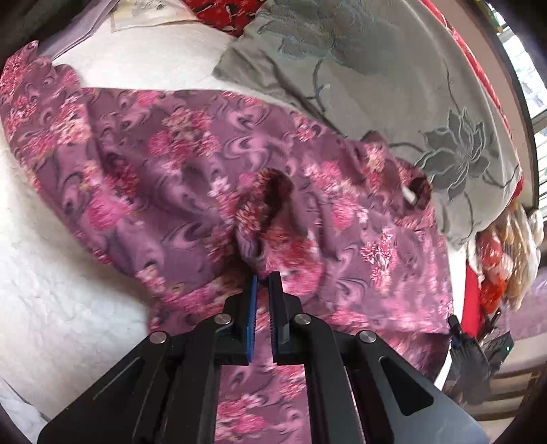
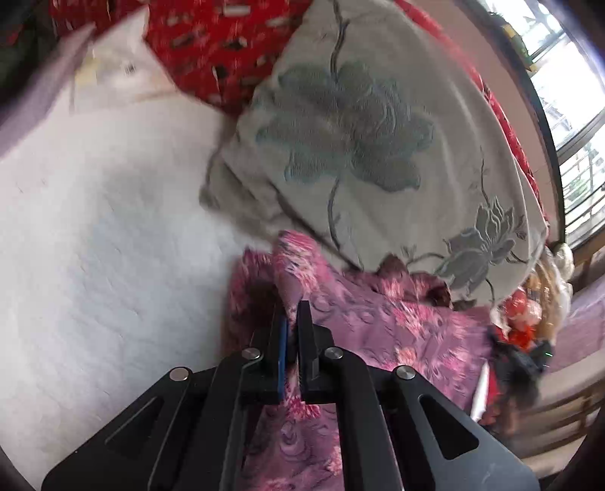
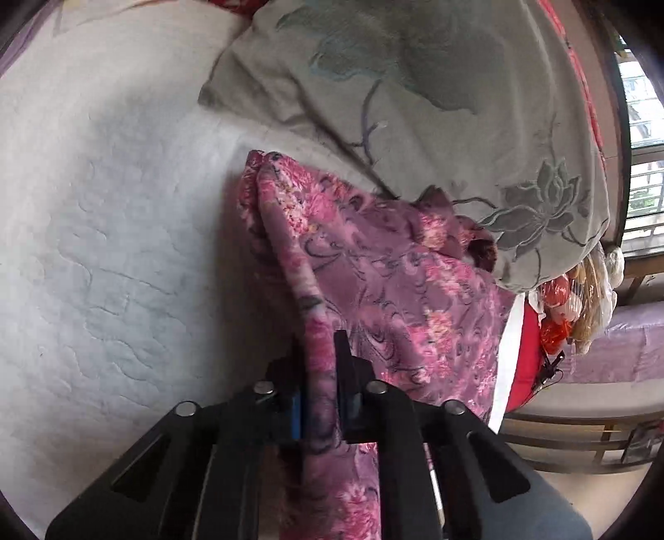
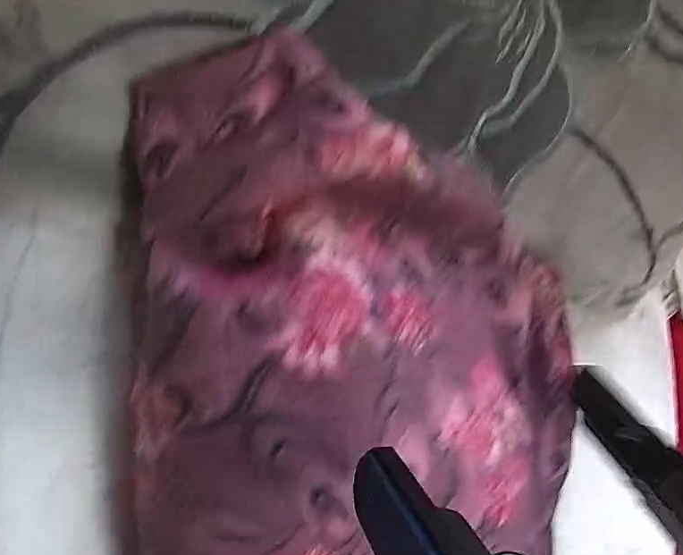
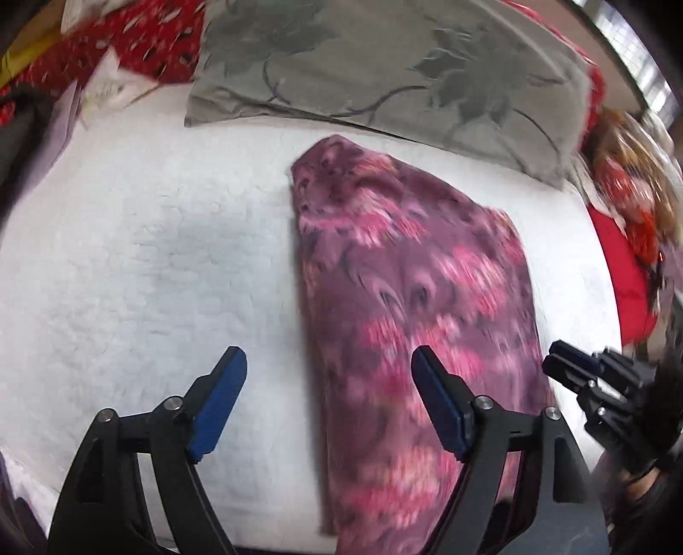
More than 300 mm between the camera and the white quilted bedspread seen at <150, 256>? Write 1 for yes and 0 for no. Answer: 0
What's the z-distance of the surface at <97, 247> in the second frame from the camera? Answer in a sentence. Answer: Seen from the camera, the surface at <97, 247> in the second frame lies at a depth of 122 mm.
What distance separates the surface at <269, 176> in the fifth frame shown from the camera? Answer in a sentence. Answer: In camera coordinates, the surface at <269, 176> in the fifth frame shown has a depth of 222 mm.
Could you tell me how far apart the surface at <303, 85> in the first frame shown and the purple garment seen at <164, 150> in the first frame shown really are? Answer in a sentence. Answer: The estimated distance from the purple garment seen at <164, 150> in the first frame shown to the surface at <303, 85> in the first frame shown is 168 mm.
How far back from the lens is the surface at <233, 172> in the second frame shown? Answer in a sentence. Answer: The camera is separated from the surface at <233, 172> in the second frame shown by 182 mm.
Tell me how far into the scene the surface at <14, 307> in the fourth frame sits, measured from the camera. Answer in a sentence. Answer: Looking through the camera, the surface at <14, 307> in the fourth frame is about 144 mm away.
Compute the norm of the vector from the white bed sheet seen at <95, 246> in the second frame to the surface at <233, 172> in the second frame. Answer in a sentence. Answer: The estimated distance from the surface at <233, 172> in the second frame to the white bed sheet seen at <95, 246> in the second frame is 127 mm.
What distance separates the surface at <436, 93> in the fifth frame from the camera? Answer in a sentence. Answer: The image puts the surface at <436, 93> in the fifth frame at a depth of 225 mm.
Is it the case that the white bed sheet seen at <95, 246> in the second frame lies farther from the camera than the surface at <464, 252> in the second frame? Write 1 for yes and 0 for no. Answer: 0
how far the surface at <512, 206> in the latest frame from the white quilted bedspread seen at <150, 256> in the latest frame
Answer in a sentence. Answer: Going straight from the surface at <512, 206> in the latest frame to the white quilted bedspread seen at <150, 256> in the latest frame covers 430 mm.
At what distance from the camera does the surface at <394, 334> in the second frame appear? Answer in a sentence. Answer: Seen from the camera, the surface at <394, 334> in the second frame lies at a depth of 155 mm.
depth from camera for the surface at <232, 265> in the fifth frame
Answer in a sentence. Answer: The camera is separated from the surface at <232, 265> in the fifth frame by 185 mm.
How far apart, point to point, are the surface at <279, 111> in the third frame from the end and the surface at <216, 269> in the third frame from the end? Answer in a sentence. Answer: The vector from the surface at <279, 111> in the third frame from the end to the surface at <216, 269> in the third frame from the end has a length of 123 mm.
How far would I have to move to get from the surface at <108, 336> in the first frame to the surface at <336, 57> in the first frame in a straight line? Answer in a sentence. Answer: The 3D distance between the surface at <108, 336> in the first frame and the surface at <336, 57> in the first frame comes to 318 mm.
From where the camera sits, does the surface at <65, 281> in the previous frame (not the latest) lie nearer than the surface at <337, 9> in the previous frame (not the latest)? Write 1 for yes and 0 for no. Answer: 0
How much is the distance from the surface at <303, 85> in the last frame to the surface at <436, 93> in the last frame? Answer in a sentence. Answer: The surface at <303, 85> in the last frame and the surface at <436, 93> in the last frame are 149 mm apart.
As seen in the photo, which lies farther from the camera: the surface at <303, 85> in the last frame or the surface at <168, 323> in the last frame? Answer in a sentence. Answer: Between the surface at <303, 85> in the last frame and the surface at <168, 323> in the last frame, the more distant from the lens is the surface at <303, 85> in the last frame.
